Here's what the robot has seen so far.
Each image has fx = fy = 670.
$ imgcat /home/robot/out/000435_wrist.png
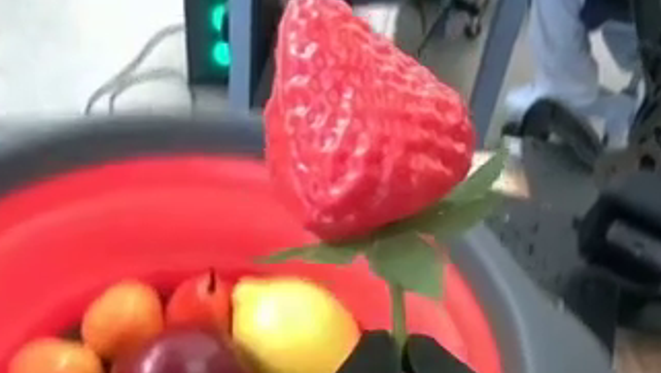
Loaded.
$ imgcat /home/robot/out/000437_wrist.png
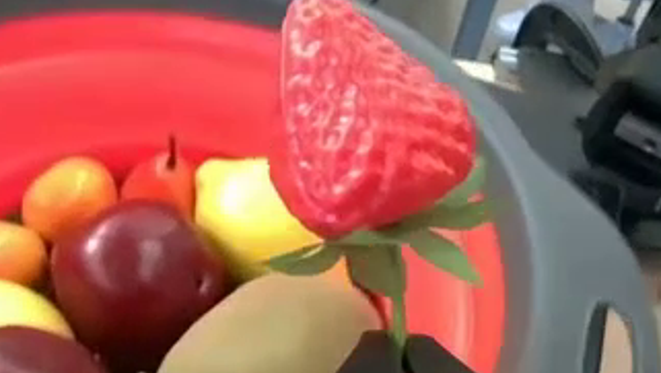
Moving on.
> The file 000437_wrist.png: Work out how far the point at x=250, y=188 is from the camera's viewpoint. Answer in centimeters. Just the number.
19.7
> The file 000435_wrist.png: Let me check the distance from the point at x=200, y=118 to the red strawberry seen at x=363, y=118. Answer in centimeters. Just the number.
15.0
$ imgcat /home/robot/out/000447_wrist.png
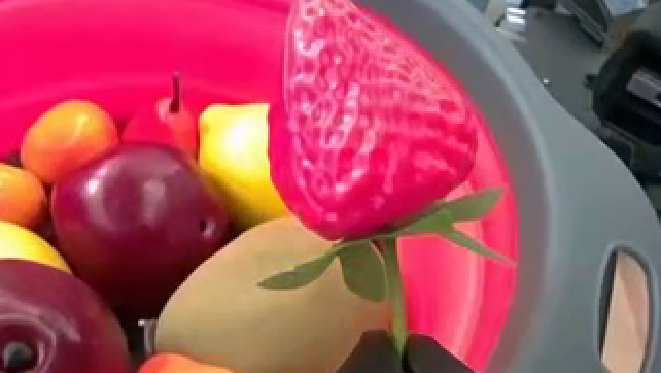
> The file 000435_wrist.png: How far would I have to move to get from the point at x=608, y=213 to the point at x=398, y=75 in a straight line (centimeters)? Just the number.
21.5
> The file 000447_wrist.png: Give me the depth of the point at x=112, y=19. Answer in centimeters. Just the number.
20.3
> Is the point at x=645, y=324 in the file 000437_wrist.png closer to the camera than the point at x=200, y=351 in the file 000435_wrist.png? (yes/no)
Yes.
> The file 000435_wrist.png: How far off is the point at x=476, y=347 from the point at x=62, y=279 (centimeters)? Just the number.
13.8
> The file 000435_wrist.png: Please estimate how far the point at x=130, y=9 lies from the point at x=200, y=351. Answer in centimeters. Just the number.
252.8
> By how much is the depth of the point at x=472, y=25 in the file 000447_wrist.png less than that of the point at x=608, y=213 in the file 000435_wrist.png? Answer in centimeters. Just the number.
10.3
